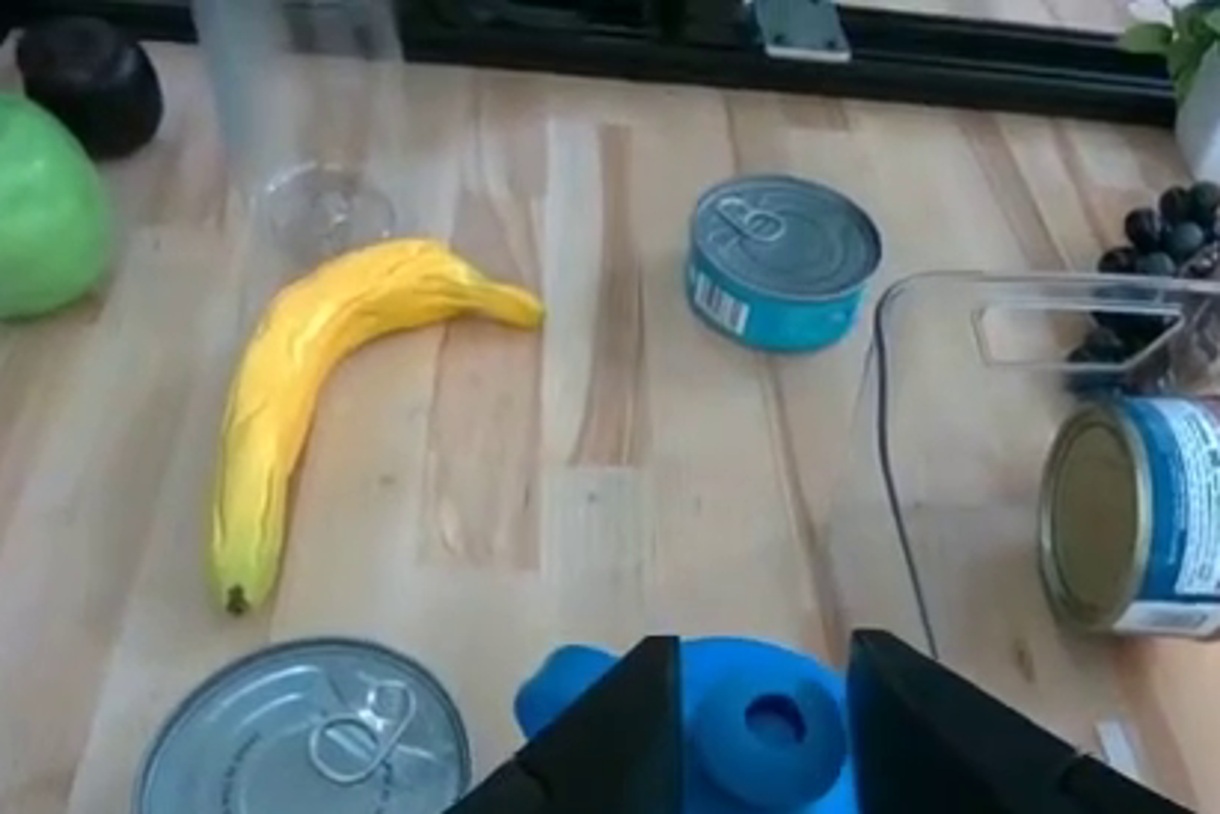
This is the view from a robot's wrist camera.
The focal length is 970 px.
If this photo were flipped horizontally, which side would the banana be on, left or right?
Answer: right
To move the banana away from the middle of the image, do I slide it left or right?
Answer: left
